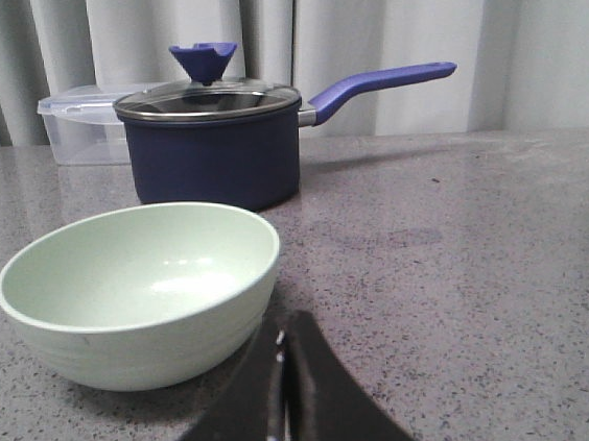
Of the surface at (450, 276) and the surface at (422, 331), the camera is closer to the surface at (422, 331).
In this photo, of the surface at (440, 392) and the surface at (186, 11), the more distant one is the surface at (186, 11).
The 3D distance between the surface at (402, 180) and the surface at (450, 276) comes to 19 cm.
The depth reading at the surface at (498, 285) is 32 cm.
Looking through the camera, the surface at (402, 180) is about 51 cm away.
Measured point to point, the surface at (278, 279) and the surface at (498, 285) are 14 cm apart.
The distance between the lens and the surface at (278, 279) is 34 cm.
